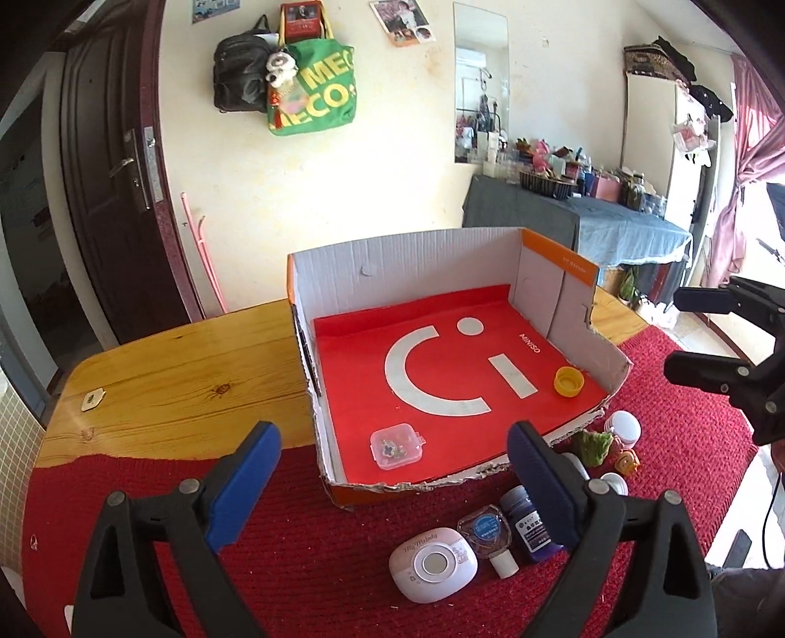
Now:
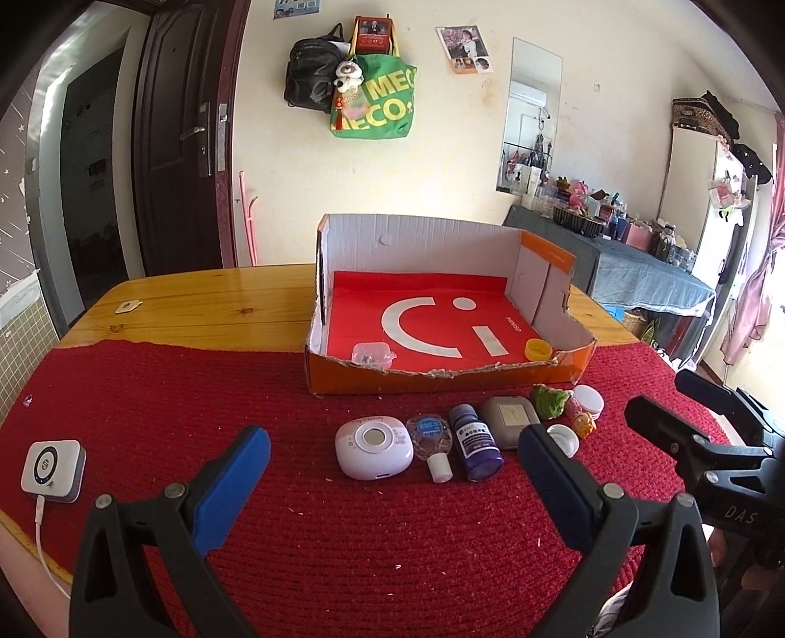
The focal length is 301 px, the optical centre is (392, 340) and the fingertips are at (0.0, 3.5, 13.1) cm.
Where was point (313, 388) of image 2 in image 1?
[338, 502]
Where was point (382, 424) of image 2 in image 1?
[439, 546]
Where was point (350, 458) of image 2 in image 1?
[414, 590]
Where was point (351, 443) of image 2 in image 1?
[412, 577]
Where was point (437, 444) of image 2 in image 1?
[498, 541]
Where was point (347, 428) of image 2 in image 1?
[401, 559]
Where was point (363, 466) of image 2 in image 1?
[431, 594]
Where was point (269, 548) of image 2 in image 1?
out of view
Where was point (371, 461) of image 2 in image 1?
[438, 588]
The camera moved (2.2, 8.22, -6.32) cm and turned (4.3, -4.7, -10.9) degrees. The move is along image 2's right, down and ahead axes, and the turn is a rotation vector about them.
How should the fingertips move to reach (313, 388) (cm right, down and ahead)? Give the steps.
In image 1: (338, 502)
Lens distortion: too large to triangulate
Estimated depth: about 24.6 cm
Right of the camera: about -6.7 cm
Down from the camera: about 4.1 cm
From the fingertips = (right, down, depth) - fingertips = (-6.7, 4.1, 24.6) - (0.0, 3.5, 13.1) = (-6.7, 0.6, 11.5) cm
Between the fingers? no
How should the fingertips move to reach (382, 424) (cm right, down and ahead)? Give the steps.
In image 1: (439, 546)
Lens distortion: too large to triangulate
Estimated depth: about 20.3 cm
Right of the camera = (x - centre x) * depth / focal length = (382 - 392) * 20.3 / 301 = -0.7 cm
Down from the camera = (y - centre y) * depth / focal length = (424 - 340) * 20.3 / 301 = 5.7 cm
From the fingertips = (right, down, depth) - fingertips = (-0.7, 5.7, 20.3) - (0.0, 3.5, 13.1) = (-0.7, 2.2, 7.2) cm
Between the fingers? no
